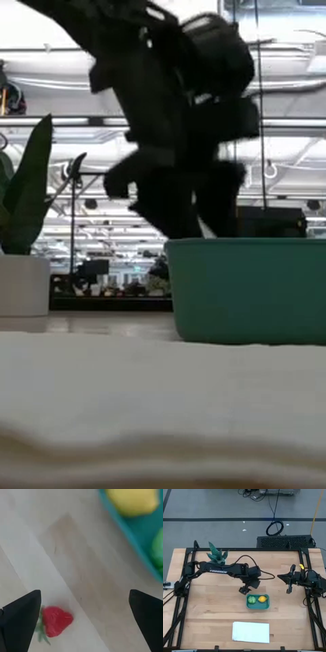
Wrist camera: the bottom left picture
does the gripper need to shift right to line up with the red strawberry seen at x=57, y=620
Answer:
nope
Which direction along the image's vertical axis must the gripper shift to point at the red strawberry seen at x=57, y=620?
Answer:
down
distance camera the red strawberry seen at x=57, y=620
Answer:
14.8 centimeters
